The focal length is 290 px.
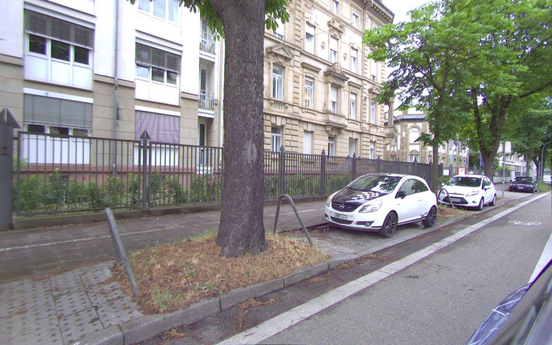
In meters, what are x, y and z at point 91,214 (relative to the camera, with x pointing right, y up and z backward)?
(-4.23, -1.01, -6.67)

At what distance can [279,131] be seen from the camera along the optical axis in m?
19.5

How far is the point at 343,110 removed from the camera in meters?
23.5

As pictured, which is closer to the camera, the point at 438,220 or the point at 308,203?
the point at 438,220

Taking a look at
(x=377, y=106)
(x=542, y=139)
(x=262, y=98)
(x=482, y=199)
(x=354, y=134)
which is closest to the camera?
(x=262, y=98)

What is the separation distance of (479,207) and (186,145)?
12.2 metres

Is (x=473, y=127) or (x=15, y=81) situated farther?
(x=473, y=127)

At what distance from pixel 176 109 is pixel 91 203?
23.5 feet

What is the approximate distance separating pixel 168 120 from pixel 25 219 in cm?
875

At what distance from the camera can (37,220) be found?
235 inches

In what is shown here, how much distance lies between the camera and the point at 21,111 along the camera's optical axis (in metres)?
10.3

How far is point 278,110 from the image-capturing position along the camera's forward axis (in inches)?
732

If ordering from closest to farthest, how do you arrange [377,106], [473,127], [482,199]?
[482,199], [473,127], [377,106]

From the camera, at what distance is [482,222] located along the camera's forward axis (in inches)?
349

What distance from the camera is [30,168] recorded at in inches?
408

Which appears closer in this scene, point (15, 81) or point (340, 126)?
point (15, 81)

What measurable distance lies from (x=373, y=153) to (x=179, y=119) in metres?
19.7

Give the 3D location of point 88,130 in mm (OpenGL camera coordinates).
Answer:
(-7599, 1529, -11765)

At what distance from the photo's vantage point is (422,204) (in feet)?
25.4

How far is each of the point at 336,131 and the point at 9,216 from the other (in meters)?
20.4

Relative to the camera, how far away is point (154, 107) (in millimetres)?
13436

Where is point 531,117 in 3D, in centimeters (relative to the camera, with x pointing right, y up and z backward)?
(2517, 482, -2774)

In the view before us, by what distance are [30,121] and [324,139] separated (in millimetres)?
17396
